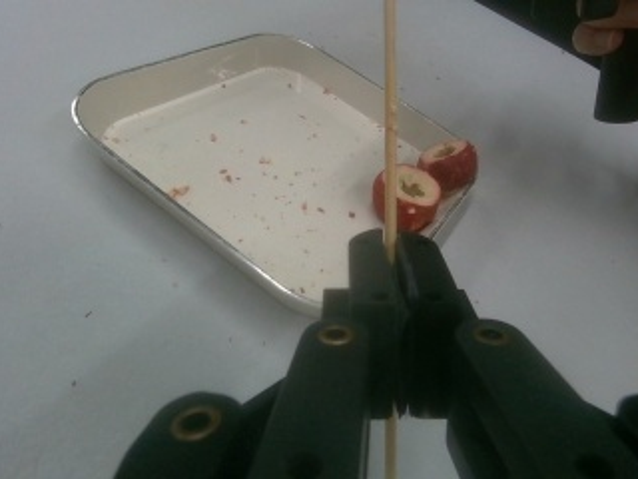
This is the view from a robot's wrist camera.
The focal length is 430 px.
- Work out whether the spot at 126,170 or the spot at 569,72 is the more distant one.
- the spot at 569,72
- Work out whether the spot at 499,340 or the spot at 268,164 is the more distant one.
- the spot at 268,164
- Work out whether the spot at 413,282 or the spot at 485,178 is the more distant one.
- the spot at 485,178
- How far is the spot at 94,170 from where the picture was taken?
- 17.9 cm
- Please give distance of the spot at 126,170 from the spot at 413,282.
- 12.0 cm
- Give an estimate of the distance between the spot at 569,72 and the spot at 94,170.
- 44.4 cm
